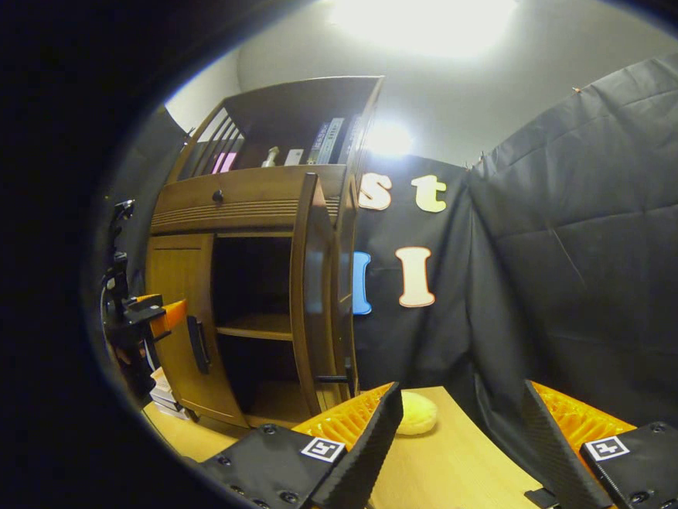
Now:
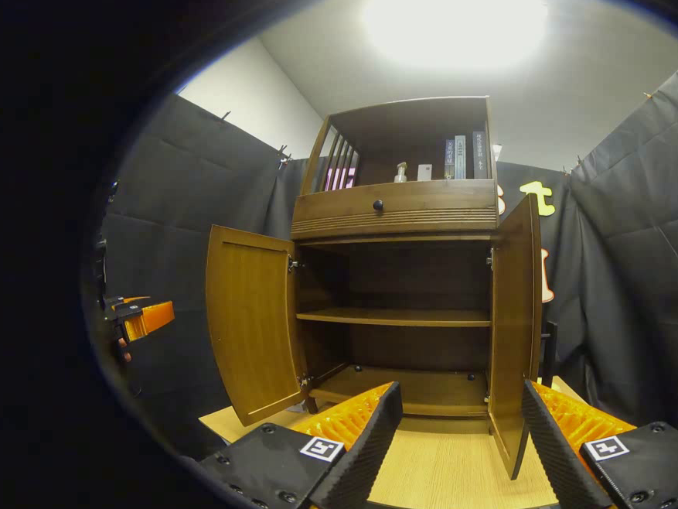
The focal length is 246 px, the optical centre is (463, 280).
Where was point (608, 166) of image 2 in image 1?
[510, 162]
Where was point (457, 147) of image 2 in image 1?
[330, 130]
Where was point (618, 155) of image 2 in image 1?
[523, 150]
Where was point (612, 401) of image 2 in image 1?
[507, 413]
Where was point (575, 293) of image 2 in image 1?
[460, 297]
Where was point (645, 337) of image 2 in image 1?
[536, 349]
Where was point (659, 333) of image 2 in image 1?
[551, 345]
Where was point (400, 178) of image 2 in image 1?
[268, 163]
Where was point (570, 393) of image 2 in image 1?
[452, 408]
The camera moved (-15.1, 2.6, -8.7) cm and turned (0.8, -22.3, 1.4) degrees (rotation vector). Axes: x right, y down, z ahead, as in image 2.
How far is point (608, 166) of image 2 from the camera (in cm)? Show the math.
In image 1: (510, 162)
Lens distortion: too large to triangulate
Depth ≈ 93.7 cm
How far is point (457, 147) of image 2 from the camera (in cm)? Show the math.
In image 1: (330, 130)
Lens distortion: too large to triangulate
Depth ≈ 72.2 cm
